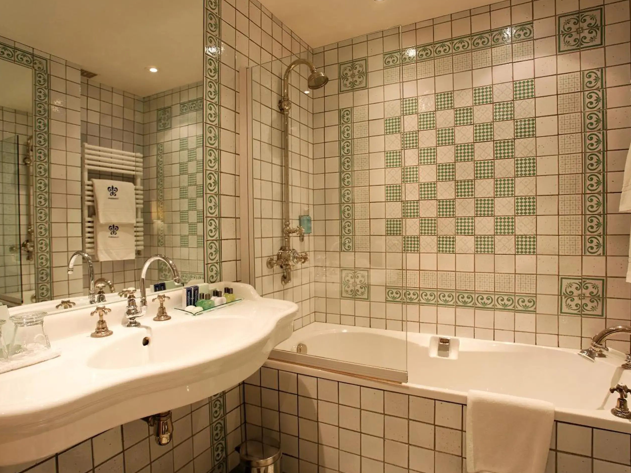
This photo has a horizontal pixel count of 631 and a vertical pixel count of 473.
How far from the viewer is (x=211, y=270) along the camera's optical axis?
1.74m

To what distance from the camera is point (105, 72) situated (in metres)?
1.30

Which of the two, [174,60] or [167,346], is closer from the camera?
[167,346]

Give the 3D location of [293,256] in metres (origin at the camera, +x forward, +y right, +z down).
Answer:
(2.10, -0.13, 0.12)

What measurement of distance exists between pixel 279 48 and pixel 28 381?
7.02 feet

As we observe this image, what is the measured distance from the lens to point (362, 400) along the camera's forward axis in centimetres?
153

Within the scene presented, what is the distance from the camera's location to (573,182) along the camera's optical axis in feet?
6.29

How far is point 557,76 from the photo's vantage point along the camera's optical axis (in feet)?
6.37

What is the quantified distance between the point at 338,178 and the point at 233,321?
3.51 feet

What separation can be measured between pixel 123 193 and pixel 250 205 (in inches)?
26.3

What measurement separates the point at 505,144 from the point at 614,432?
4.95ft

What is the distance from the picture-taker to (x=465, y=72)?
214 cm

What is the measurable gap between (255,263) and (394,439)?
108 cm

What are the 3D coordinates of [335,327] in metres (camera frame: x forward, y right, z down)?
(2.08, 0.12, 0.54)

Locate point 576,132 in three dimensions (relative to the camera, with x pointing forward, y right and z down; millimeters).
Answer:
(1907, 1446, -577)

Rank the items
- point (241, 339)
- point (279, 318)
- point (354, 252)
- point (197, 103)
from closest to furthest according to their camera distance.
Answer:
point (241, 339)
point (279, 318)
point (197, 103)
point (354, 252)

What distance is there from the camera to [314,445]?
1.64m

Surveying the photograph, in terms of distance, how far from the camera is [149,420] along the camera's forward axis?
1.22m

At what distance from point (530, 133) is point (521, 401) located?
1.49 m

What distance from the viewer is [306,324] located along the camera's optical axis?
6.87 ft

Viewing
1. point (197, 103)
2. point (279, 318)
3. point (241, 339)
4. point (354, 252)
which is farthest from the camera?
point (354, 252)

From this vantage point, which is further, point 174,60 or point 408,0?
point 408,0

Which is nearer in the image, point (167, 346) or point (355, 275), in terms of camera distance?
point (167, 346)
